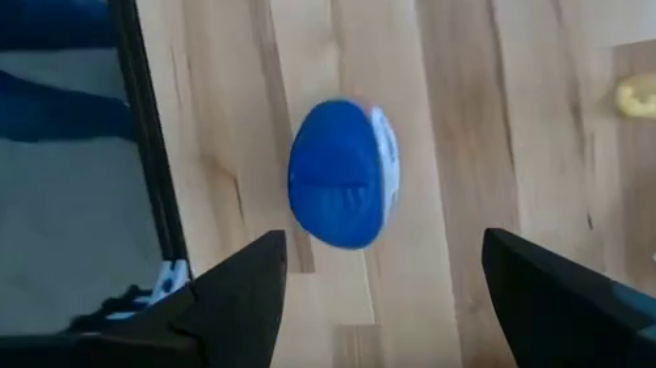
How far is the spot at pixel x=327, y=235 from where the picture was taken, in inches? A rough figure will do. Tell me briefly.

Maybe 7 inches.

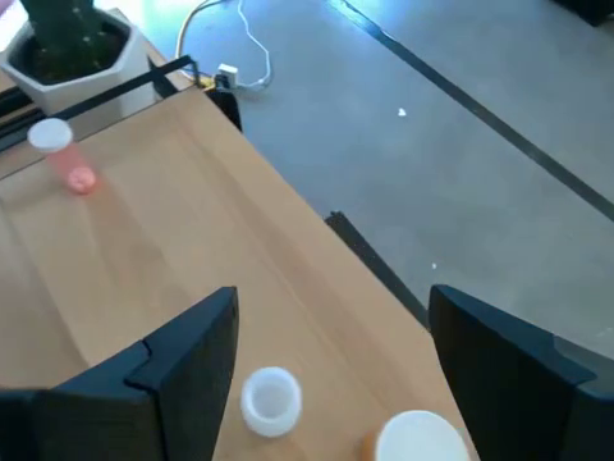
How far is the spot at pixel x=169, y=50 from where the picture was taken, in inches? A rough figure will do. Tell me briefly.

Maybe 74 inches.

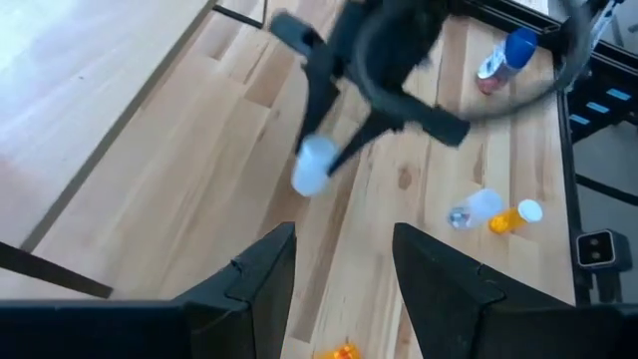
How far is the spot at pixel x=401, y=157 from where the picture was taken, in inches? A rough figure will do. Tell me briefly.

Maybe 17 inches.

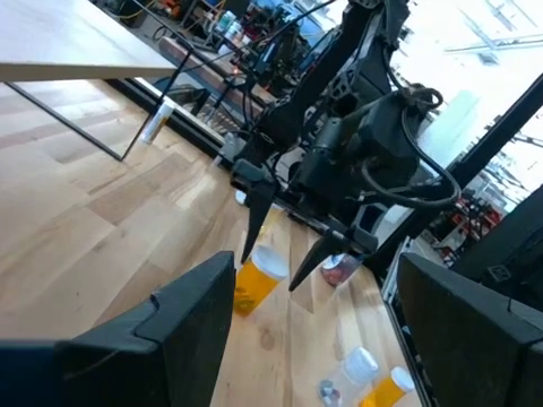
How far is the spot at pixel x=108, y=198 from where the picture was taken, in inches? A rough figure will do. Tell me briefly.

Maybe 17 inches.

